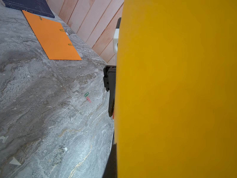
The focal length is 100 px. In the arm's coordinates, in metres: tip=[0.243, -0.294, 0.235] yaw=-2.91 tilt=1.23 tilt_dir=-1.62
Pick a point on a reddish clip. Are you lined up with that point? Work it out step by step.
Reddish clip: at (89, 99)
Where the gripper would land if lowered straight down: (60, 163)
Offset right in the picture ≈ 0.042 m
Offset up in the picture ≈ 0.186 m
Picture right, in the arm's axes = (cos(yaw), sin(yaw)) = (cos(-2.91), sin(-2.91)) = (-0.973, -0.230)
Picture up, in the arm's axes = (-sin(yaw), cos(yaw)) = (0.230, -0.973)
Move = offset right × picture right + offset up × picture up = 0.042 × (-0.973, -0.230) + 0.186 × (0.230, -0.973) = (0.002, -0.191) m
New position = tip + move = (0.243, -0.294) + (0.002, -0.191) = (0.245, -0.485) m
Distance to move = √(0.002² + (-0.191)²) = 0.191 m
Lined up (within 0.02 m)? 0.191 ≥ 0.02, so no
